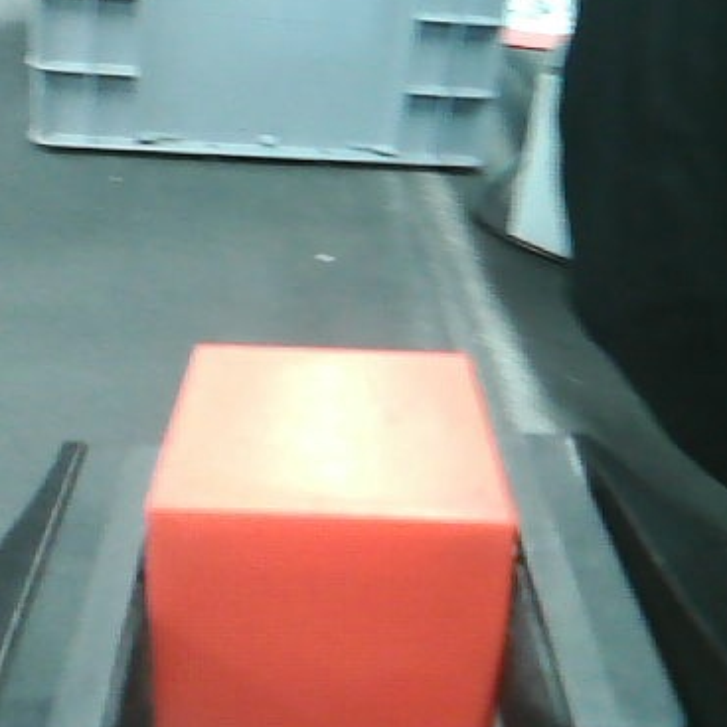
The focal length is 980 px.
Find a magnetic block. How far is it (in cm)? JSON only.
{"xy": [330, 556], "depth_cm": 8.6}
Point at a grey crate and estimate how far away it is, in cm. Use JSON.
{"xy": [255, 34], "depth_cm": 82.5}
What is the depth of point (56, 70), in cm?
80.5
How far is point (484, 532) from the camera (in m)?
0.087
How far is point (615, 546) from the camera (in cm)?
8.9
